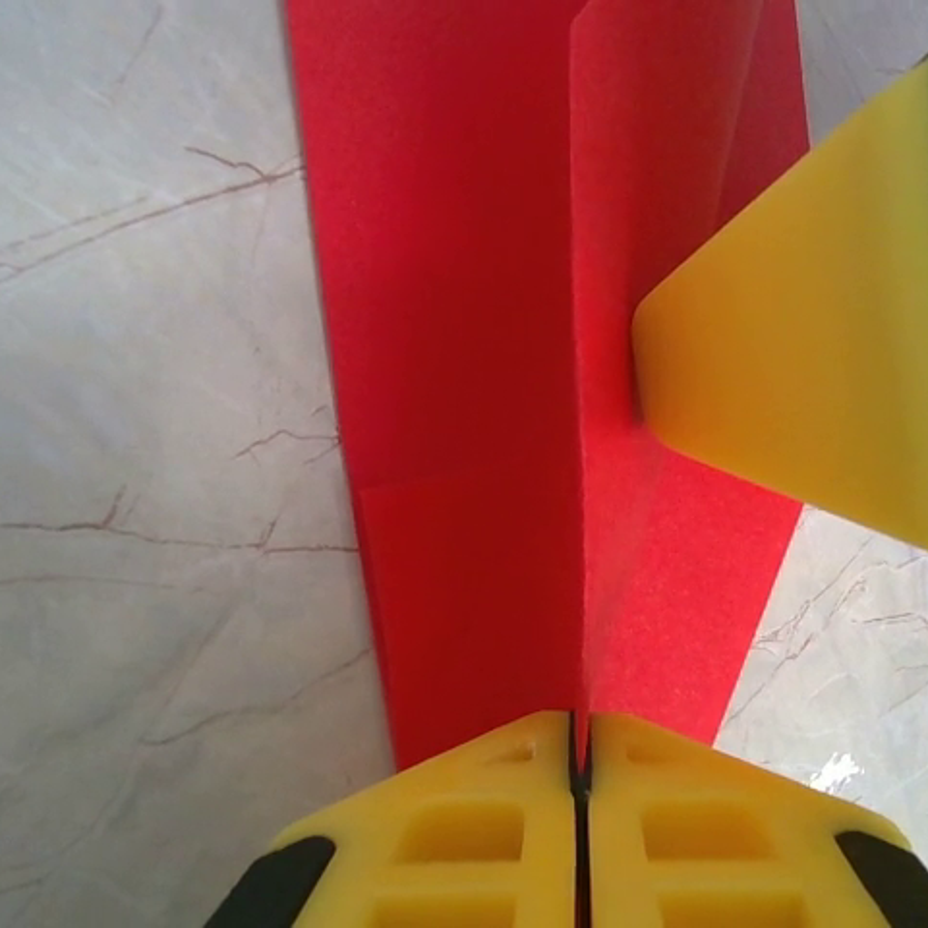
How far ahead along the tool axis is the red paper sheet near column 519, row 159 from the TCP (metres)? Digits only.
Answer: 0.037
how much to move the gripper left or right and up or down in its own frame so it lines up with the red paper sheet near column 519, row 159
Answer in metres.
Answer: left 0.008 / up 0.065
